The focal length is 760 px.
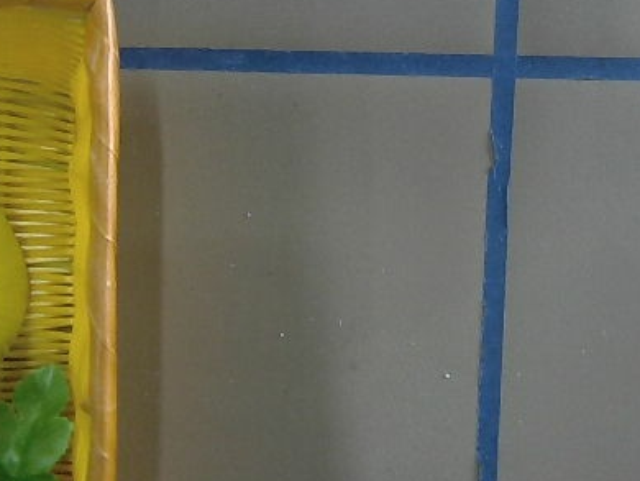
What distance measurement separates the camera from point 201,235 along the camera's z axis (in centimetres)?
35.2

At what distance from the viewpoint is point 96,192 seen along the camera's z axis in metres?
0.29

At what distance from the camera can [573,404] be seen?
34.6 centimetres

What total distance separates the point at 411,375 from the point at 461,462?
0.05m

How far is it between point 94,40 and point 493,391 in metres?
0.23

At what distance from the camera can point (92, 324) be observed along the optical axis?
0.980 ft

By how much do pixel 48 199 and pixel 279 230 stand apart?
0.347ft

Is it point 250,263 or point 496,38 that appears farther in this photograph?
point 250,263

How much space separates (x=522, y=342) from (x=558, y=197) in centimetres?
6.8

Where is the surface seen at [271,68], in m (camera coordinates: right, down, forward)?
(-0.022, -0.077, 0.337)

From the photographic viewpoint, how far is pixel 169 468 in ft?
1.22

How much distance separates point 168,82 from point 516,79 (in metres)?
0.16

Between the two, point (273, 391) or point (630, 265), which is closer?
point (630, 265)

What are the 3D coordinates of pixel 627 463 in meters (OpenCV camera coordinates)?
(0.141, 0.102, 0.348)

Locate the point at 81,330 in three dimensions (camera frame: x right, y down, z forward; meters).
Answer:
(-0.099, 0.037, 0.328)

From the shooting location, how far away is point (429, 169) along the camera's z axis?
0.34 m

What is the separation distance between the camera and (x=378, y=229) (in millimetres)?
343

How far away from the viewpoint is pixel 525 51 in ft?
1.06

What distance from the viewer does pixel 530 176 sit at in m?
0.33

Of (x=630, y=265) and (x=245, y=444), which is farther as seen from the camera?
(x=245, y=444)

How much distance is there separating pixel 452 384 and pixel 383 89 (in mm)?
139
